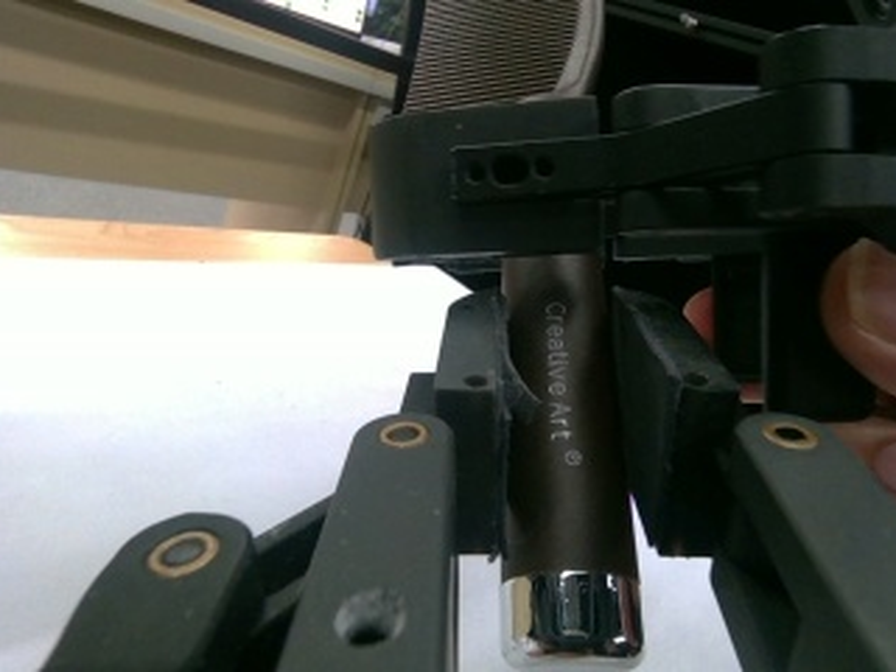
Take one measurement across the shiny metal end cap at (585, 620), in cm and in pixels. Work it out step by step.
Actual size ≈ 1.8 cm
Opposite edges: (502, 620), (639, 620)
Size in pixels = 639 − 502 = 137 px
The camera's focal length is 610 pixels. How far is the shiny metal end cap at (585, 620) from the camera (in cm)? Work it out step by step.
Depth = focal length × actual size / size in pixels = 610 × 1.8 / 137 = 8.0 cm
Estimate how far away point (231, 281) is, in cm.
35.1
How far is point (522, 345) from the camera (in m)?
0.097
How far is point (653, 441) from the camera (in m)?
0.080
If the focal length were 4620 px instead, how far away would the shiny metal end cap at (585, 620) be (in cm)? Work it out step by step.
Depth = focal length × actual size / size in pixels = 4620 × 1.8 / 137 = 60.7 cm
